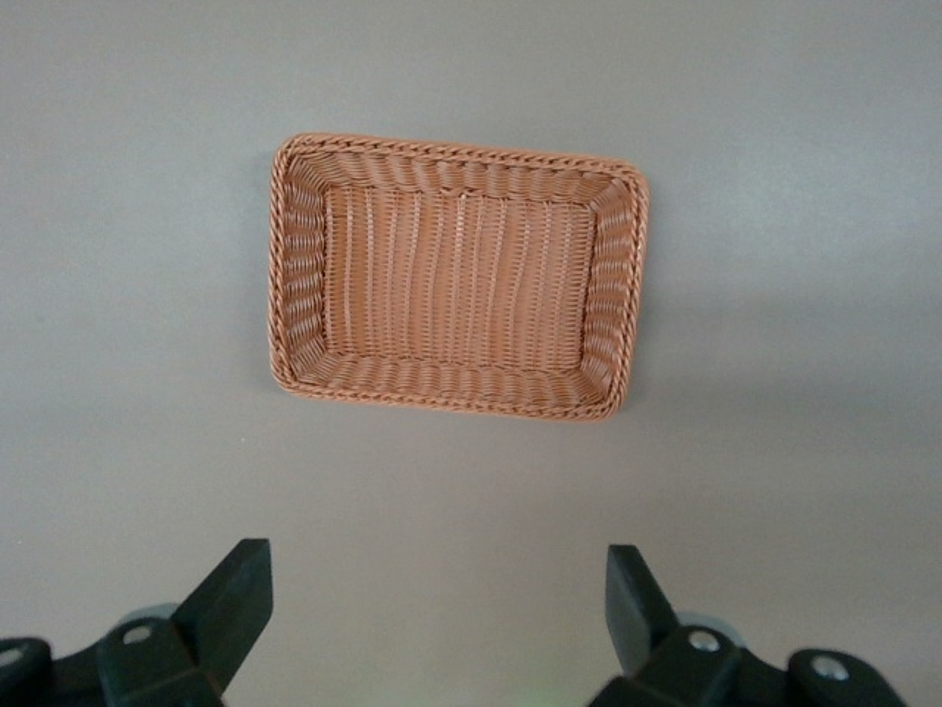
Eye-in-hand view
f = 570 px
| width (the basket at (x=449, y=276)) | 0.244 m |
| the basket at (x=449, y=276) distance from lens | 0.587 m |
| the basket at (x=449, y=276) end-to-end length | 0.345 m |
